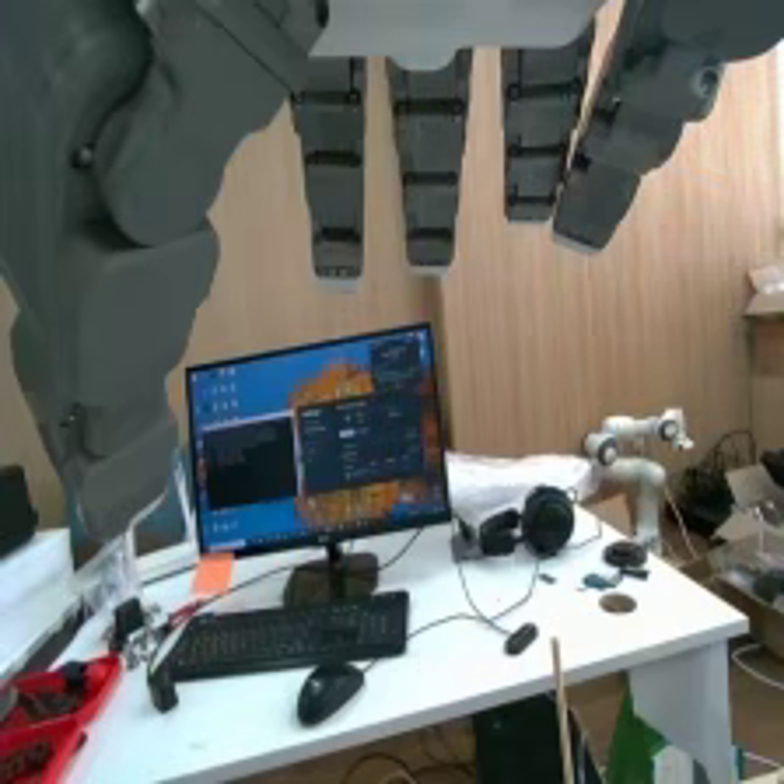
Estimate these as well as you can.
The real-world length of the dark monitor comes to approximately 54.7cm.
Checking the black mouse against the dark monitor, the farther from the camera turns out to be the dark monitor.
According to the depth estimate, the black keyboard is 84.4cm from the camera.
